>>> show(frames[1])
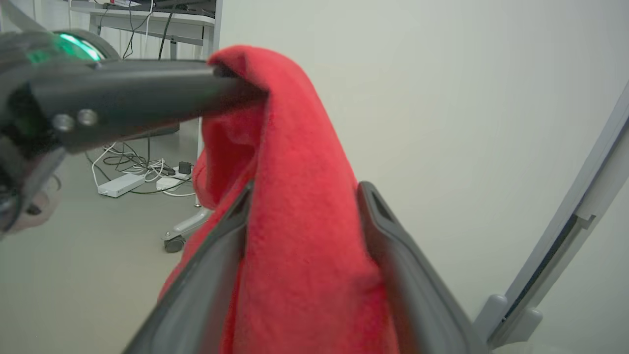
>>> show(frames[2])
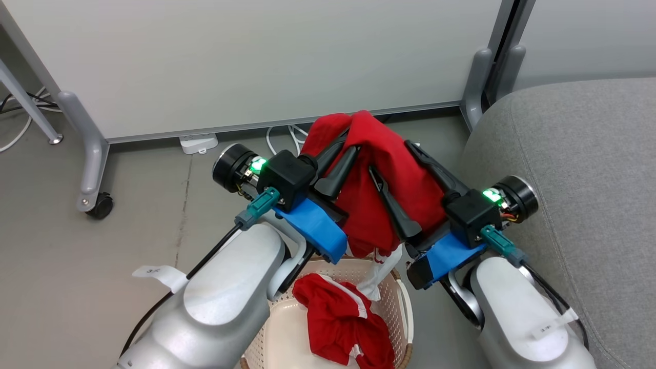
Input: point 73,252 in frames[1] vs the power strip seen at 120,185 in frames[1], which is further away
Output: the power strip seen at 120,185 in frames[1]
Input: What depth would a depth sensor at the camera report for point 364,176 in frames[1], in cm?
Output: 64.3 centimetres
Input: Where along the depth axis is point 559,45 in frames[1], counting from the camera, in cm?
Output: 41.7 centimetres
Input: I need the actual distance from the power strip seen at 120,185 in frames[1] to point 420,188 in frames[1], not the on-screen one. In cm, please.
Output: 123.9 centimetres
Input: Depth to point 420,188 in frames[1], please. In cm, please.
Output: 59.1 centimetres
